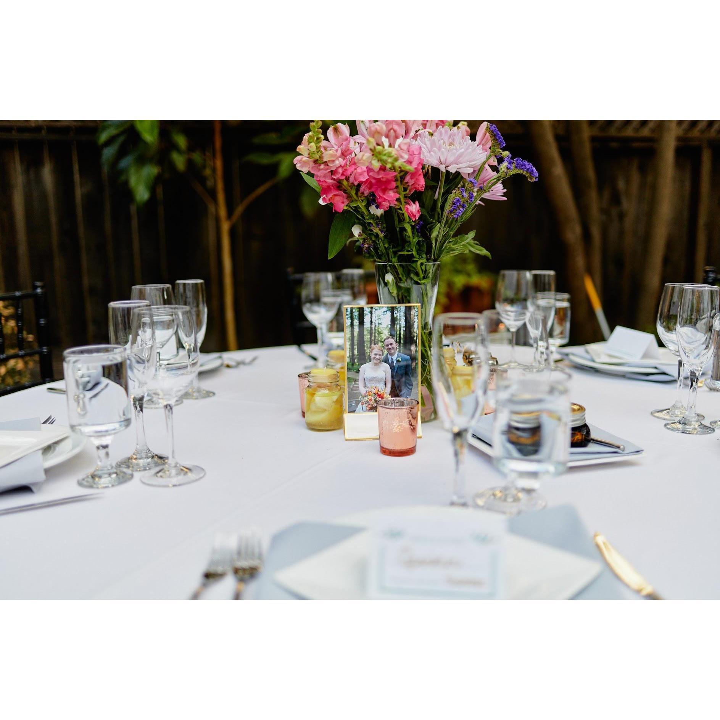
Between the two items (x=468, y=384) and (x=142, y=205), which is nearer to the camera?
(x=468, y=384)

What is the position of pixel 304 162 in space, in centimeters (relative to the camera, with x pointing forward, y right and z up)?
(122, -10, 35)

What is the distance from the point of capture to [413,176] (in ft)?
3.95

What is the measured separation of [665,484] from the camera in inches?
40.0

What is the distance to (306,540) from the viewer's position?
0.78 metres

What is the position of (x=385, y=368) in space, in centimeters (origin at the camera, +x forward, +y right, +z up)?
(126, 5, -1)

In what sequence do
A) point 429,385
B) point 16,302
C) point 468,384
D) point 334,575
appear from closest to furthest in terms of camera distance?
point 334,575 < point 468,384 < point 429,385 < point 16,302

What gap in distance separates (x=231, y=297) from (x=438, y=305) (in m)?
1.26

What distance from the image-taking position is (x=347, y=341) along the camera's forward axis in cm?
126

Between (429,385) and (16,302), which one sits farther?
(16,302)

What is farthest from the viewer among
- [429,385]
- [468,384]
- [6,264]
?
[6,264]

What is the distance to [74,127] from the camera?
12.7ft

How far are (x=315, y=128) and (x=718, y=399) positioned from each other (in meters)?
1.04

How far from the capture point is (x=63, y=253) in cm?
401

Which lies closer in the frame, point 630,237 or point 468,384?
point 468,384

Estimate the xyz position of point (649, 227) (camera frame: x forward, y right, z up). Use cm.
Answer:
(417, 176, 81)

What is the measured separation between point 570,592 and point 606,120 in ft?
13.6

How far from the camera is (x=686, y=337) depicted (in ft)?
4.12

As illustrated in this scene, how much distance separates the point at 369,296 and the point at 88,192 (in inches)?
68.5

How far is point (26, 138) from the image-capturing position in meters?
3.83

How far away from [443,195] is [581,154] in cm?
311

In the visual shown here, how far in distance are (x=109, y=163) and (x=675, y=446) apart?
3.55 meters

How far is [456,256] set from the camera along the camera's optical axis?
173 inches
